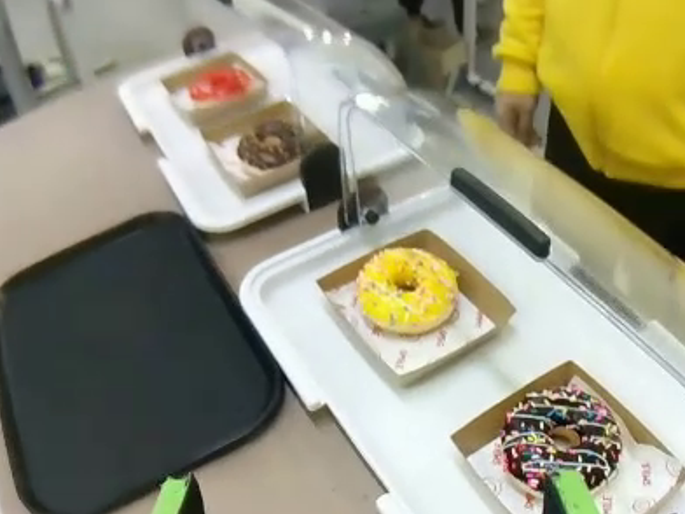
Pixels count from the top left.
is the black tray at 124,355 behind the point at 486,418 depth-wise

Yes.

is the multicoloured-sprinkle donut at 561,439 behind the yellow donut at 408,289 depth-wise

No.

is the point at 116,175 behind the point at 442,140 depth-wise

Yes.

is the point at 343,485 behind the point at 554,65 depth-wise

No.

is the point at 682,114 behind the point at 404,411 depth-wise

Yes.

